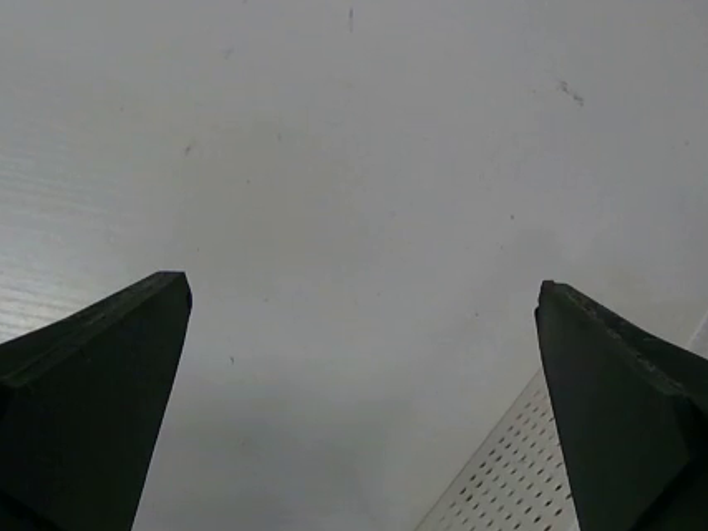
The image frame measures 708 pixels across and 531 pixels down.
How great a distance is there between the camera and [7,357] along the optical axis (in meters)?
0.096

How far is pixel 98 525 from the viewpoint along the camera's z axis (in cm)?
11.2

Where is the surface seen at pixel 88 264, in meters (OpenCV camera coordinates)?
(-0.123, -0.001, 0.308)

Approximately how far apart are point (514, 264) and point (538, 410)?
0.091 meters

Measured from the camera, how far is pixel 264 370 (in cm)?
33.5

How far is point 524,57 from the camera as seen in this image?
1.454ft

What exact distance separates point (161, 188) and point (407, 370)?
0.538ft

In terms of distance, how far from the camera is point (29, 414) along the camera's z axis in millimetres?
89

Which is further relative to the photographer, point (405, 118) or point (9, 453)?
point (405, 118)

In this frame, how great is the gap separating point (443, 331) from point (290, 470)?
0.116 meters

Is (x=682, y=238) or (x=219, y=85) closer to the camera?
(x=219, y=85)

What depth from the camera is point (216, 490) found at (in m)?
0.317

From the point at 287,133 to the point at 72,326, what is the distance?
264 mm

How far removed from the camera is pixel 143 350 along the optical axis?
12.8 cm

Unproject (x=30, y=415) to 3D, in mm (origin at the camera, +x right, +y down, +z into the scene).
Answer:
(-43, 20, 89)

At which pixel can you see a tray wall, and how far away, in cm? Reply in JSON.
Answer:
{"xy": [509, 503], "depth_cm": 33.0}

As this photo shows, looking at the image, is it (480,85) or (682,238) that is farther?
(682,238)

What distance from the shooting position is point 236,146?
13.64 inches
